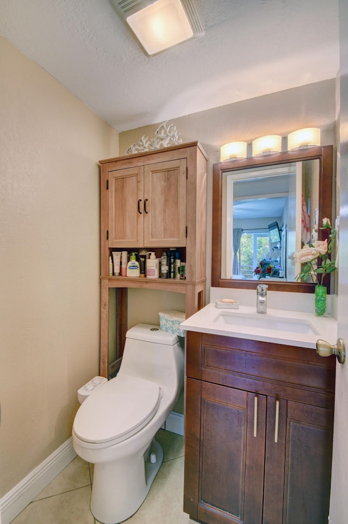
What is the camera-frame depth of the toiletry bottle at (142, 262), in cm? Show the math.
Edges: (142, 249), (142, 277)
Actual span parallel to the image plane ≈ 20.6 cm
Apparent span = 277 - 249 = 28 px
Focal length ≈ 220 px
Distance from the camera = focal length × actual span / apparent span = 220 × 20.6 / 28 = 161.9 cm
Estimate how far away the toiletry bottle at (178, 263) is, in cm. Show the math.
Edges: (178, 251), (177, 279)
Actual span parallel to the image plane ≈ 19.3 cm
Apparent span = √((178 - 177)² + (279 - 251)²) = 28 px
Distance from the camera = focal length × actual span / apparent span = 220 × 19.3 / 28 = 151.6 cm
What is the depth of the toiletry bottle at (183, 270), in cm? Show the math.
Edges: (183, 262), (183, 279)
Actual span parallel to the image plane ≈ 12.2 cm
Apparent span = 279 - 262 = 17 px
Distance from the camera = focal length × actual span / apparent span = 220 × 12.2 / 17 = 157.9 cm
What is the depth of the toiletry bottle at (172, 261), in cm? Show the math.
Edges: (172, 248), (170, 278)
Actual span parallel to the image plane ≈ 21.3 cm
Apparent span = √((172 - 170)² + (278 - 248)²) = 30 px
Distance from the camera = focal length × actual span / apparent span = 220 × 21.3 / 30 = 156.2 cm
